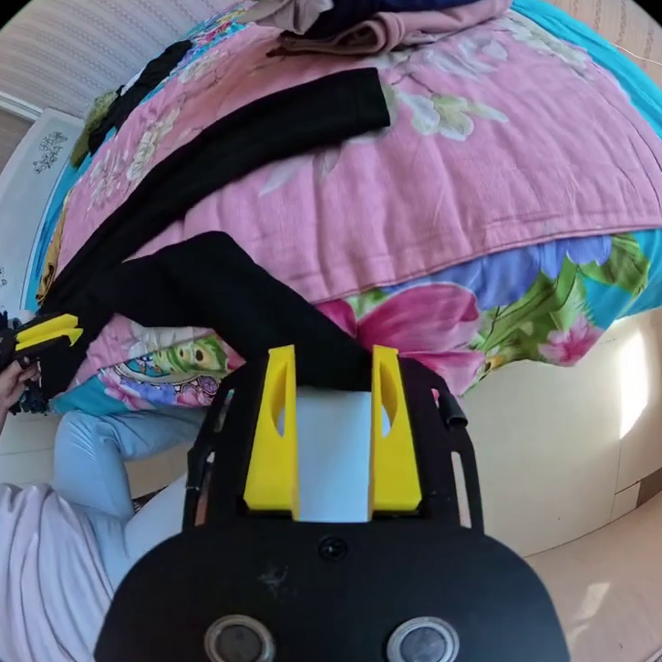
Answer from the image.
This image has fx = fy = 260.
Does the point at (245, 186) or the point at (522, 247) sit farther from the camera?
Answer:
Looks like the point at (245, 186).
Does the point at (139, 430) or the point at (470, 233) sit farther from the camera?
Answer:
Looks like the point at (139, 430).
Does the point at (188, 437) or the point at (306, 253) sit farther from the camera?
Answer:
Looks like the point at (188, 437).
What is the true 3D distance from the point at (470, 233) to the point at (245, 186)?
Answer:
approx 217mm
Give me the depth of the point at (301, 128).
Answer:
It's roughly 210mm from the lens.
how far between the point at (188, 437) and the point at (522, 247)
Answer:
Approximately 1001mm.
